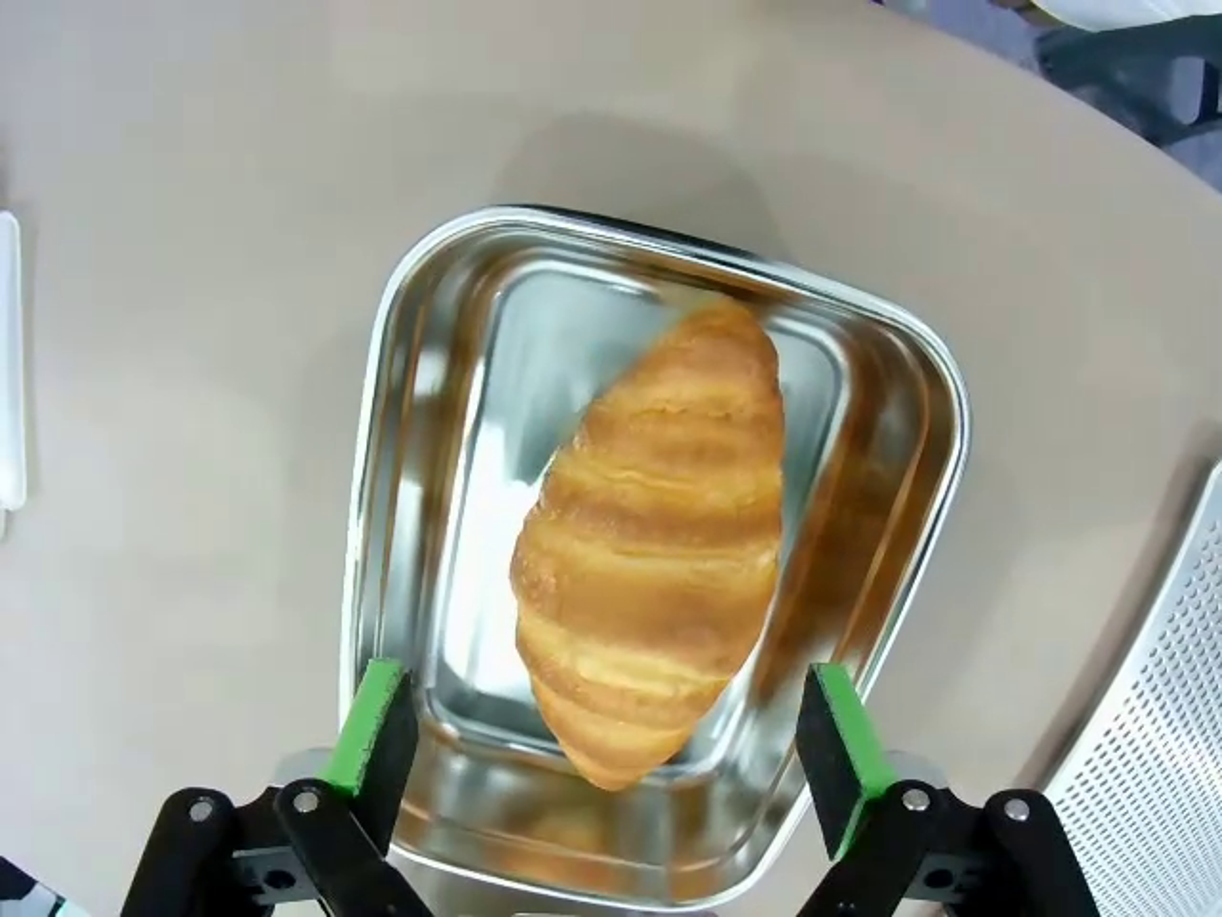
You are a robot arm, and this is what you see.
Prompt: dist the bread near [646, 553] to the metal tin near [516, 310]?
Response: 0.074 meters

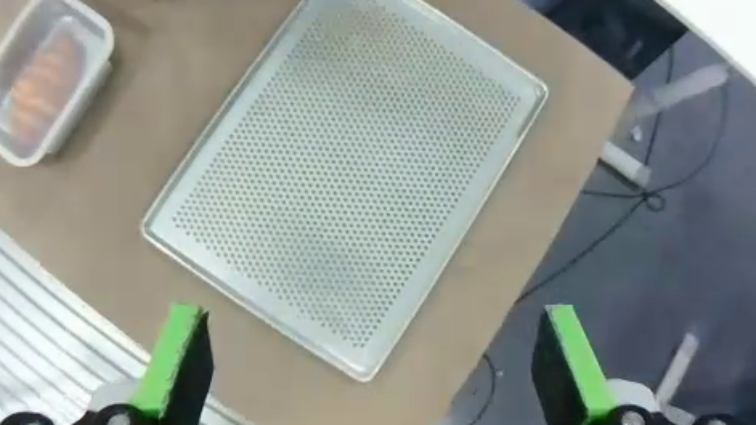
Prompt: dist the white-rimmed container near [55, 13] to the perforated metal tray near [329, 193]?
Response: 0.399 meters

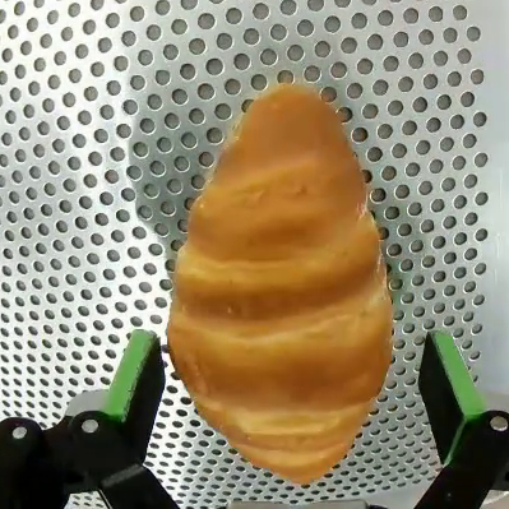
Prompt: dist the perforated metal tray near [75, 52] to the bread near [280, 324]?
Response: 0.103 meters

